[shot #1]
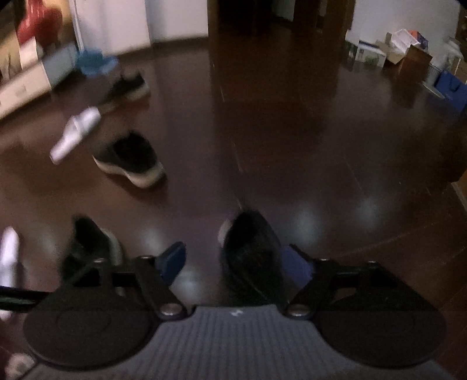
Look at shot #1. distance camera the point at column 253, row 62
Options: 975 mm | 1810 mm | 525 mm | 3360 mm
975 mm

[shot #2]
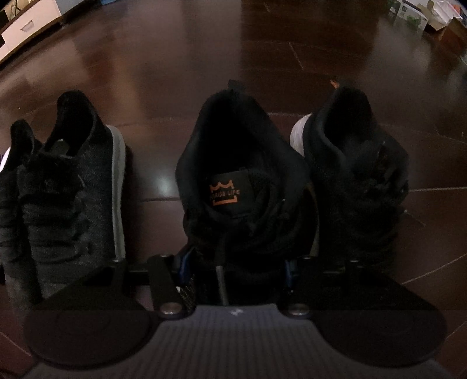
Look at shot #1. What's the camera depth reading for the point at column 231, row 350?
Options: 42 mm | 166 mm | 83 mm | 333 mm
42 mm

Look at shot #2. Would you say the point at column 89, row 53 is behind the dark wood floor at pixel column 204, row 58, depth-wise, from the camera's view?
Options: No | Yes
Yes

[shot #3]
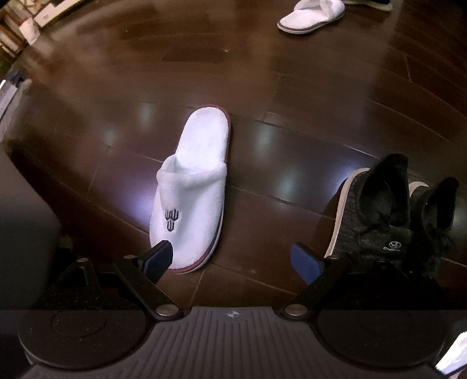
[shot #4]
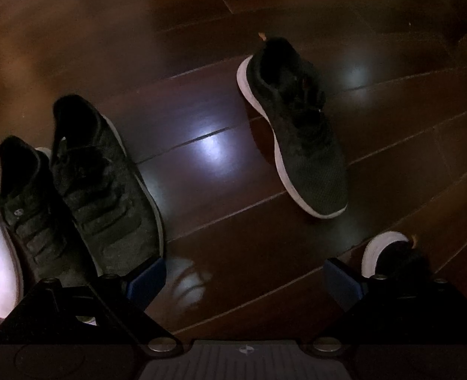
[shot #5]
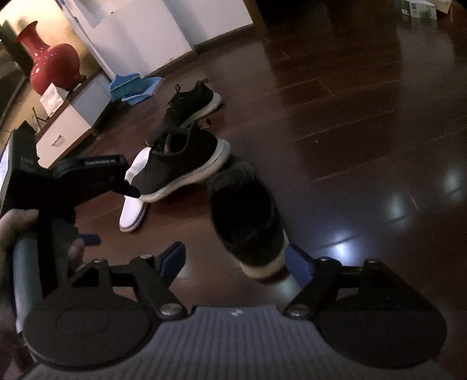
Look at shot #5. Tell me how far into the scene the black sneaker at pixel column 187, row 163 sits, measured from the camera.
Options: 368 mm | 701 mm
368 mm

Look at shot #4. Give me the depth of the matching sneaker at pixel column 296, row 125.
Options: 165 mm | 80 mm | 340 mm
340 mm

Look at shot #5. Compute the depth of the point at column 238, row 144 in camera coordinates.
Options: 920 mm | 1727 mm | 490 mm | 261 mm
490 mm

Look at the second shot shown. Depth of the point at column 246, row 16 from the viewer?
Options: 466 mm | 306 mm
466 mm

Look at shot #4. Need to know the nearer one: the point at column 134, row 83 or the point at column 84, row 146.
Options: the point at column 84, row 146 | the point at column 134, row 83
the point at column 84, row 146

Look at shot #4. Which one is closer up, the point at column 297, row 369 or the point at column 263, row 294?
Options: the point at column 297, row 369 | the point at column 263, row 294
the point at column 297, row 369

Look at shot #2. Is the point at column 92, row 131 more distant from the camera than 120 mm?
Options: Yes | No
Yes

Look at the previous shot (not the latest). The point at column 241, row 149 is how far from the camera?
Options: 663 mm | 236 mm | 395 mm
395 mm

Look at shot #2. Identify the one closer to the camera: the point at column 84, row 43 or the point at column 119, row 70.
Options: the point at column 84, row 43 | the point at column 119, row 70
the point at column 119, row 70

